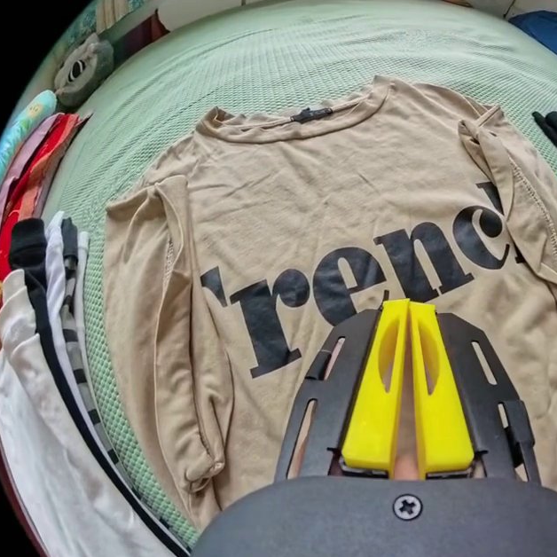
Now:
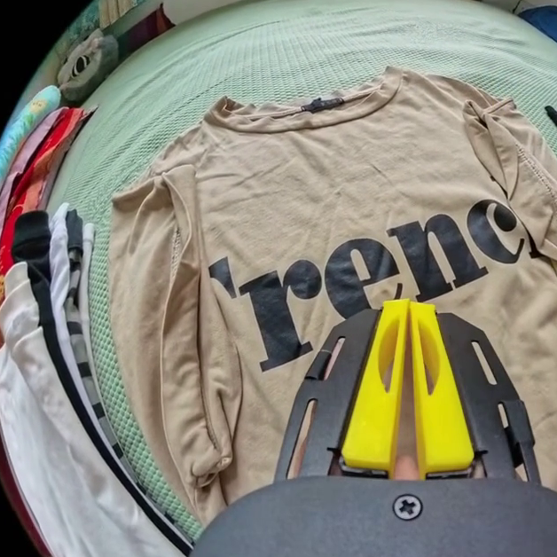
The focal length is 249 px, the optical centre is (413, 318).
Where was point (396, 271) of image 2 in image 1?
[382, 279]
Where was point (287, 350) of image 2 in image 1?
[277, 357]
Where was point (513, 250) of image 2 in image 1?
[498, 256]
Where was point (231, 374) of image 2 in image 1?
[223, 381]
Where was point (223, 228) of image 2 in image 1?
[215, 238]
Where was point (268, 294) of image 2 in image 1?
[258, 303]
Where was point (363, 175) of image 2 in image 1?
[350, 184]
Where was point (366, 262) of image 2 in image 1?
[353, 270]
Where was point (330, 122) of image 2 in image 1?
[318, 132]
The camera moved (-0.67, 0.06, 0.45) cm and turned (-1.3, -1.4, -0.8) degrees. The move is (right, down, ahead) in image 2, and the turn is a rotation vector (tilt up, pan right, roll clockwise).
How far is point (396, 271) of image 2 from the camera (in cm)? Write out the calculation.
Match in image 1: (382, 279)
Lens distortion: small
With the camera's turn undone = (382, 279) rotated by (1.3, 1.4, 0.8) degrees = (389, 273)
Parallax in x = 389 − 396 = -7 px, too small to triangulate
Depth ≈ 21.7 cm
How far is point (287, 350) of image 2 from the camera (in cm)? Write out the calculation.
Match in image 1: (277, 357)
Lens distortion: too large to triangulate
Depth ≈ 18.3 cm
